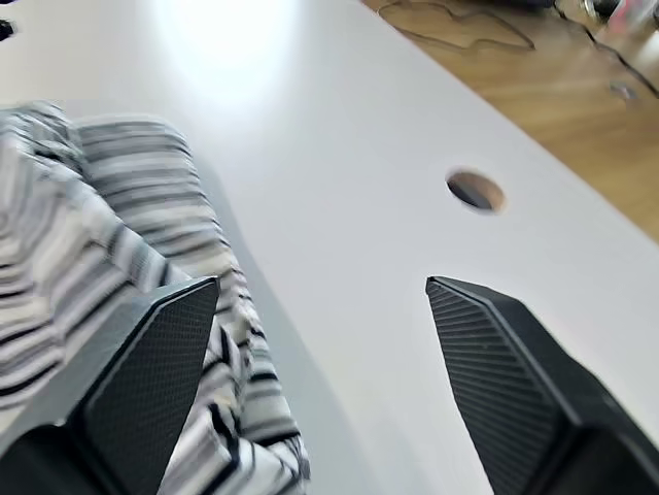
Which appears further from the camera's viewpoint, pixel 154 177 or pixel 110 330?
pixel 154 177

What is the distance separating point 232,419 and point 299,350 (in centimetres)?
4.5

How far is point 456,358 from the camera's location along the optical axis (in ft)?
0.270

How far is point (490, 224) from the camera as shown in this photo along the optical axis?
236mm

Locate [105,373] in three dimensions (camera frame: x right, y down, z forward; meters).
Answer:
(-0.039, 0.019, 0.055)

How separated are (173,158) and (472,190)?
0.728 ft

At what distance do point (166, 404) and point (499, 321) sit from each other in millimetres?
76

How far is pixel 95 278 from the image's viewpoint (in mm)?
123

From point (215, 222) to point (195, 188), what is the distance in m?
0.027

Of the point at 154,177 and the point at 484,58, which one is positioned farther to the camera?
the point at 484,58

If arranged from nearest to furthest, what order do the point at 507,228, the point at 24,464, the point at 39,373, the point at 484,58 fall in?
the point at 24,464 < the point at 39,373 < the point at 507,228 < the point at 484,58

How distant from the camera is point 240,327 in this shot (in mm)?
143

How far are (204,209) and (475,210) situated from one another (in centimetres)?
19.5

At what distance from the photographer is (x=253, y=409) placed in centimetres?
12.5

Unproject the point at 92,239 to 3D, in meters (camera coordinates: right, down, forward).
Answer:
(-0.094, -0.011, 0.125)

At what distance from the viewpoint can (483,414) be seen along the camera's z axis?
0.069 meters

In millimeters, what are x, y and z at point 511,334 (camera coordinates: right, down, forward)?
(36, 13, 62)

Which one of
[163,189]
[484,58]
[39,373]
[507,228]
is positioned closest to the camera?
[39,373]

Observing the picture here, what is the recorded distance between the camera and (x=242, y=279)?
0.159 meters

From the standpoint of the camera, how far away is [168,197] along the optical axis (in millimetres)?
176

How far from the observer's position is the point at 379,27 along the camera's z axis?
0.424 m

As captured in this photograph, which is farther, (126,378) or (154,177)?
(154,177)

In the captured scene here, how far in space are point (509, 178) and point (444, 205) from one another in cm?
8.8
